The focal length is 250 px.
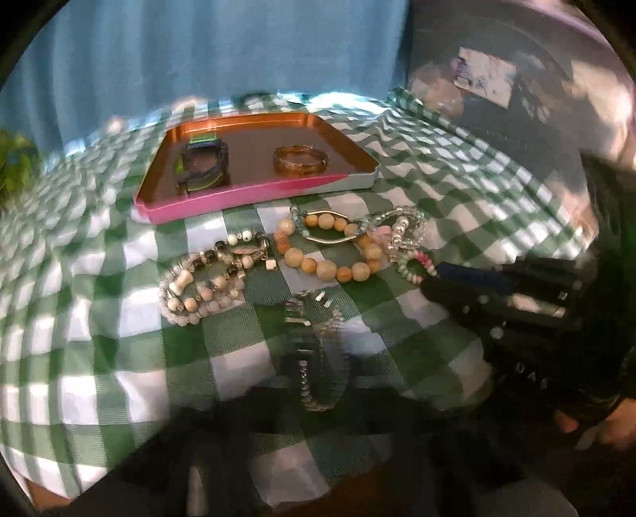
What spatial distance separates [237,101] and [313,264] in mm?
529

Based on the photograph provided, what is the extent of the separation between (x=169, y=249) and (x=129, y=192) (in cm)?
12.7

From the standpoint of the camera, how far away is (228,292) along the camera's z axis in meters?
0.14

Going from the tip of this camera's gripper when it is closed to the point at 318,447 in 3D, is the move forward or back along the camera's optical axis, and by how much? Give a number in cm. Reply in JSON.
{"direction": "back", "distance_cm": 3.6}

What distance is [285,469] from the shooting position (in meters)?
0.09

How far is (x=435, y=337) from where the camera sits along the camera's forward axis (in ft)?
0.45

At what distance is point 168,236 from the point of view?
0.17 m

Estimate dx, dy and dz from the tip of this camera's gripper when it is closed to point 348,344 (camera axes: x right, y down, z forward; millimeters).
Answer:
(17, 7, 1)

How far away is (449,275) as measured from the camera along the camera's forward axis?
155mm

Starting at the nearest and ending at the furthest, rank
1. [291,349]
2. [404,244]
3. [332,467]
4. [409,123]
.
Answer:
1. [332,467]
2. [291,349]
3. [404,244]
4. [409,123]

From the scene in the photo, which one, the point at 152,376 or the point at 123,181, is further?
the point at 123,181

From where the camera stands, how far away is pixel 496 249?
0.19 metres

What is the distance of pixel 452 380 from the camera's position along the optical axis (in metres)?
0.12

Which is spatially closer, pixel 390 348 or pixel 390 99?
pixel 390 348

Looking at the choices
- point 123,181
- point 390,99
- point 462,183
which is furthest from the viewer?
point 390,99

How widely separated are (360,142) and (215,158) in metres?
0.22

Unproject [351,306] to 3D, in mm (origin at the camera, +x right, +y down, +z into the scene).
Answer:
(20, 23, 148)

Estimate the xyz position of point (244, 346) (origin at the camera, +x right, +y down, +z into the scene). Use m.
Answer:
(-0.040, 0.043, 0.124)

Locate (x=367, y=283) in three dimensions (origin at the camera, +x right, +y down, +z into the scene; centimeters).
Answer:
(3.3, 1.0, 16.1)

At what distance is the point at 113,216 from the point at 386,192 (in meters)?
0.28

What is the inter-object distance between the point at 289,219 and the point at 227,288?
0.07m

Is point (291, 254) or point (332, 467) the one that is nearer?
point (332, 467)

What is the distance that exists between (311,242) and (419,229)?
10.0 centimetres

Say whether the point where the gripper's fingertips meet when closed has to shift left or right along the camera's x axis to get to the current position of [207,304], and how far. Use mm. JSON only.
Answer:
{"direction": "left", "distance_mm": 67}

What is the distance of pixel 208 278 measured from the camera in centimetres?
14.8

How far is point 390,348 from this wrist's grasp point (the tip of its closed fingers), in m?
0.04

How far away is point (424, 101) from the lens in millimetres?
509
